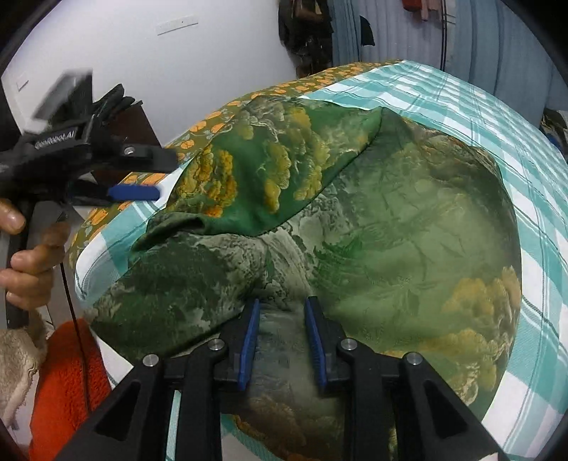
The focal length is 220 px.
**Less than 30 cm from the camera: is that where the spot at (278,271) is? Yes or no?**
yes

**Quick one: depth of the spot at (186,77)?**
119.5 cm

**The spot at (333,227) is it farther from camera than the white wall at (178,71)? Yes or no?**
no

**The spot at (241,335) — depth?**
7.9 cm

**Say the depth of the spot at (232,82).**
152.2 cm

